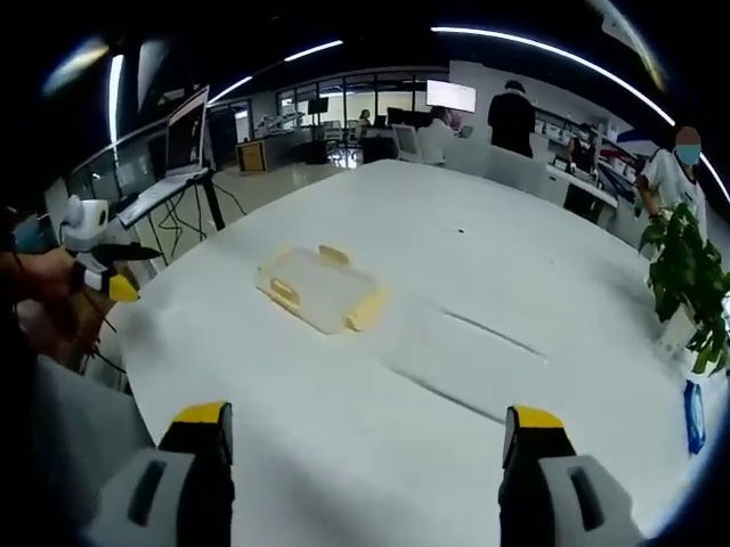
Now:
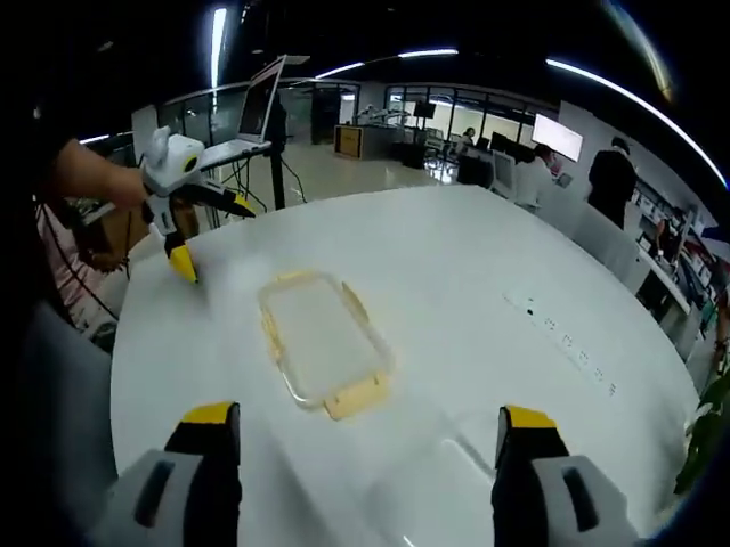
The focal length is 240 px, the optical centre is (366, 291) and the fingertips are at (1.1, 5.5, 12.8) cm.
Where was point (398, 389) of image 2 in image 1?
[391, 296]
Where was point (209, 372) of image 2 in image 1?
[241, 349]
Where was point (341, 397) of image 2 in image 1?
[356, 312]
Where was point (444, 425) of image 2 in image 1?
[435, 308]
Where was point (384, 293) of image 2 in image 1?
[351, 247]
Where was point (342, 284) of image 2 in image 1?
[319, 248]
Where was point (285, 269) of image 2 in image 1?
[265, 258]
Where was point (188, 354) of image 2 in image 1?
[214, 348]
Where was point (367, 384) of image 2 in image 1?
[369, 298]
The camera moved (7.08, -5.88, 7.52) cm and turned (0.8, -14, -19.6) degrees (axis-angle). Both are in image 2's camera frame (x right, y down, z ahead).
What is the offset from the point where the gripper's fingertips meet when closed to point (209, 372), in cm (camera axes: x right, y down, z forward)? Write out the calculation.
In image 1: (241, 349)
Lens distortion: too large to triangulate
Depth ≈ 20.6 cm
Right of the camera ≈ -16.8 cm
Down from the camera ≈ 8.6 cm
From the fingertips = (right, down, depth) − fingertips = (-16.8, 8.6, 20.6) − (1.1, 5.5, 12.8) = (-17.9, 3.1, 7.8) cm
Is that point where the fingertips would close? no
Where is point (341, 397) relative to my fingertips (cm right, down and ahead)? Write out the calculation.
In image 1: (356, 312)
Lens distortion: too large to triangulate
Depth ≈ 20.4 cm
Right of the camera ≈ -2.3 cm
Down from the camera ≈ 9.7 cm
From the fingertips = (right, down, depth) − fingertips = (-2.3, 9.7, 20.4) − (1.1, 5.5, 12.8) = (-3.4, 4.2, 7.6) cm
Is that point where the fingertips would close? no
